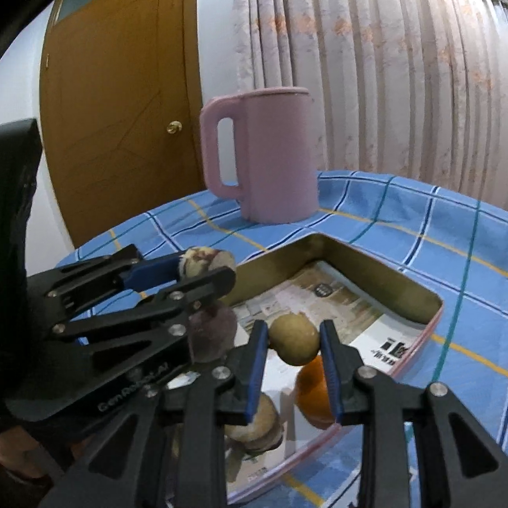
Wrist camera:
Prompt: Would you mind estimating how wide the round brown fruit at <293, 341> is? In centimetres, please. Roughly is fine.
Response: 3 centimetres

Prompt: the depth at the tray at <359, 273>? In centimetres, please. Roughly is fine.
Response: 22 centimetres

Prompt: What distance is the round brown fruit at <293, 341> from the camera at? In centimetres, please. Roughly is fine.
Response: 11 centimetres

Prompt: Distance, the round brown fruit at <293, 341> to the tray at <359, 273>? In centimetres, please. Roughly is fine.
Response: 14 centimetres

